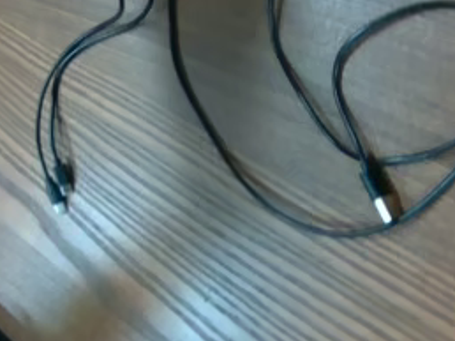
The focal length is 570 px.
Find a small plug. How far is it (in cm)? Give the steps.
Position in the image: (372, 175)
Edge pixels: (366, 161), (394, 218)
Size in the image = √((394 − 366)² + (218 − 161)²) = 64 px
Actual size ≈ 3.2 cm
Distance from the camera = focal length × actual size ÷ size in the image = 570 × 3.2 ÷ 64 = 28.5 cm
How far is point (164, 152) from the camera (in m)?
0.379
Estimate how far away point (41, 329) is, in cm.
44.3
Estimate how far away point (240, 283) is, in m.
0.347
